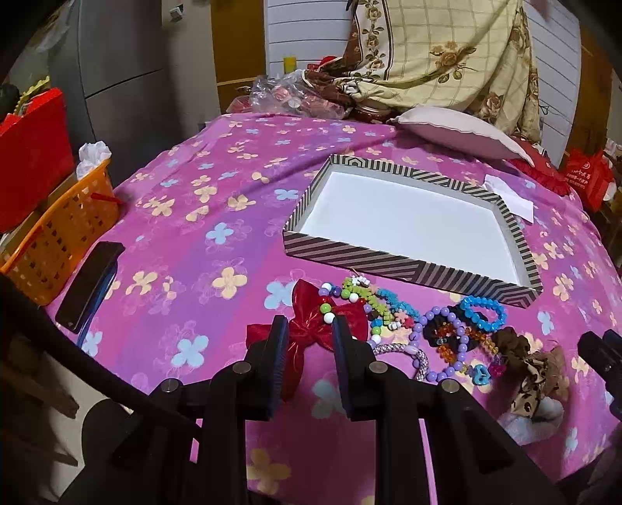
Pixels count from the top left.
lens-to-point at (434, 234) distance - 30.5 cm
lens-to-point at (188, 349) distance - 19.7 cm
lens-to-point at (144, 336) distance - 20.1 cm
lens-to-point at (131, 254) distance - 27.9 cm
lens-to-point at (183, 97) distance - 116.8 cm
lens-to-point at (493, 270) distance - 25.7 cm
